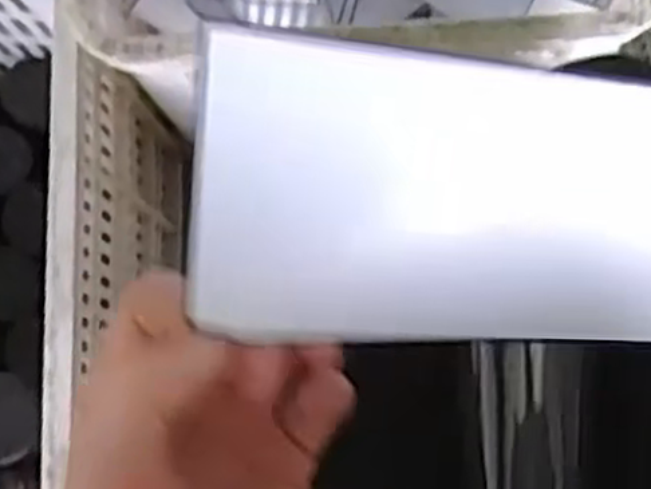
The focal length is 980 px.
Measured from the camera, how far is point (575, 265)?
1.051 feet

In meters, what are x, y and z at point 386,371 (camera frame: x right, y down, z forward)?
(0.039, 0.079, 0.600)

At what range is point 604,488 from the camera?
422 millimetres

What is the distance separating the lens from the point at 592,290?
0.322 m

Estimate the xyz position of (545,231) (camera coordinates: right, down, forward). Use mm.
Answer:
(74, -4, 318)

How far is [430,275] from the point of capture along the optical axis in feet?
1.062

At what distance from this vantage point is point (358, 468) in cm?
60.2

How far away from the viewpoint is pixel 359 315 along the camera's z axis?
32.1cm

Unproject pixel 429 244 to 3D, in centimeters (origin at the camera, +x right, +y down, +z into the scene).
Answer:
(3.5, 0.0, 32.0)

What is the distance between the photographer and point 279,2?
77.0 cm

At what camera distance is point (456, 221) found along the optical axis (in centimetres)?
31.8

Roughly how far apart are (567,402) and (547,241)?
0.436ft

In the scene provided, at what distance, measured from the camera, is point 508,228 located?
319mm
